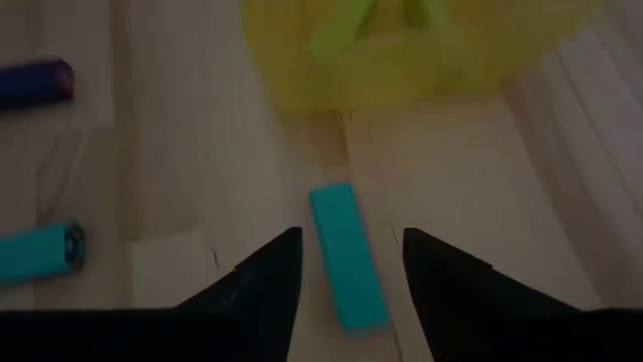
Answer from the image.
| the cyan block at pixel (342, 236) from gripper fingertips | 6.4 centimetres |
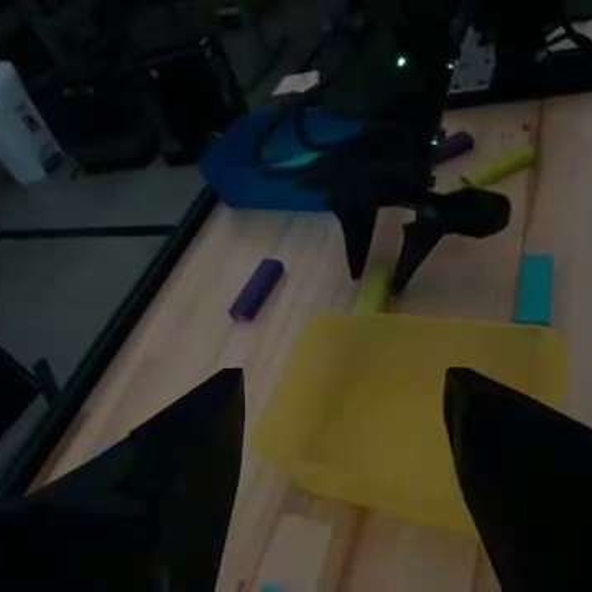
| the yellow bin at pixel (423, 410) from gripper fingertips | 30.8 centimetres |
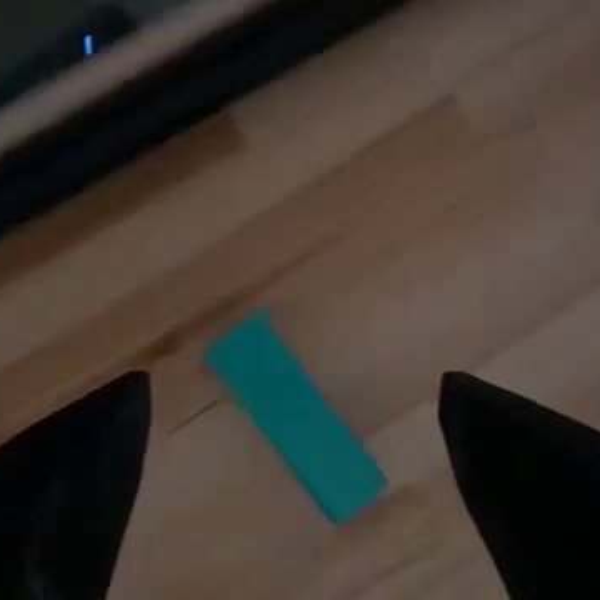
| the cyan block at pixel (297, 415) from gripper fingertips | 7.7 centimetres |
